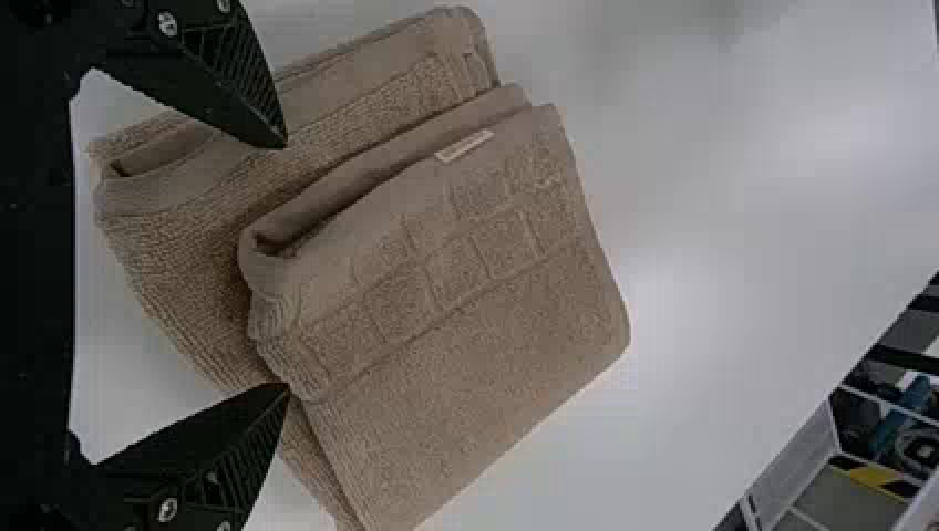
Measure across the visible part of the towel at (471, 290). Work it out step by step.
True size ≈ 16.3 cm
Edge pixels: (297, 394), (589, 221)
Size in pixels = sqrt((589 - 297)^2 + (394 - 221)^2) = 339 px
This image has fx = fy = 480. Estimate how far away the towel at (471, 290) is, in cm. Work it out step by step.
Distance from the camera = focal length * true size / size in pixels = 480 * 16.3 / 339 = 23.1 cm
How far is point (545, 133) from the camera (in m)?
0.236
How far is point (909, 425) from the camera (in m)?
1.931
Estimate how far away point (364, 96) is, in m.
0.202
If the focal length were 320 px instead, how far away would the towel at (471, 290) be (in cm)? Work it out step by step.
Distance from the camera = focal length * true size / size in pixels = 320 * 16.3 / 339 = 15.4 cm
